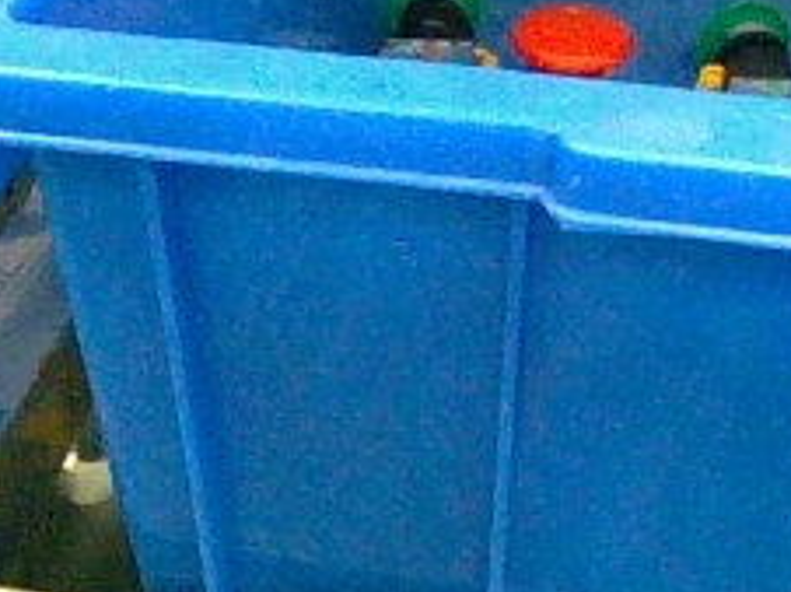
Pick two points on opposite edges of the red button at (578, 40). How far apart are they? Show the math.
True size ≈ 5.0 cm
Edge pixels: (509, 40), (635, 40)
Size in the image = 635 - 509 = 126 px
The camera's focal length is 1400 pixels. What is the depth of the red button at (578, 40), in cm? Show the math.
Distance = focal length · true size / size in the image = 1400 · 5.0 / 126 = 55.6 cm
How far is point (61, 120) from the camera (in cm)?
23.6
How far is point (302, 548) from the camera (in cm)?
32.0
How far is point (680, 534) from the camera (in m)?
0.29
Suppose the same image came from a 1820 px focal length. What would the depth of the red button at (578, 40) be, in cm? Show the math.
Distance = focal length · true size / size in the image = 1820 · 5.0 / 126 = 72.2 cm
